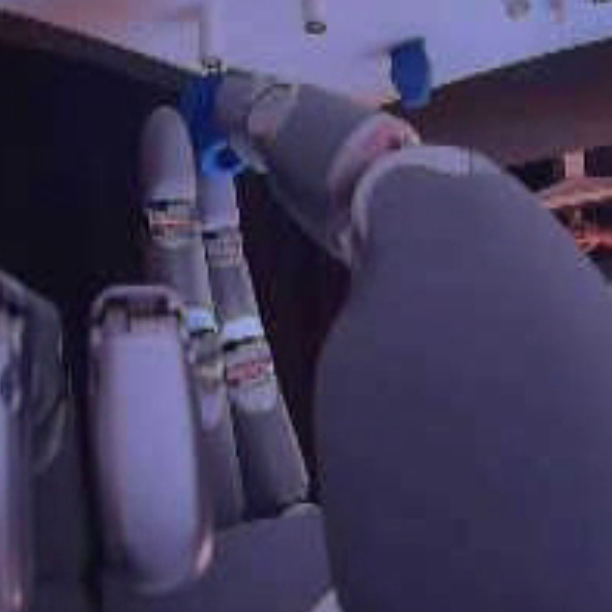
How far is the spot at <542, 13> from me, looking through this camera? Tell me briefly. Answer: The spot at <542, 13> sits about 15.9 cm away.
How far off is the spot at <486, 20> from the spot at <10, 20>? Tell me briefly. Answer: About 20.0 cm.
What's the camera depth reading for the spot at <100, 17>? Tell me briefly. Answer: The camera is 12.8 cm from the spot at <100, 17>.
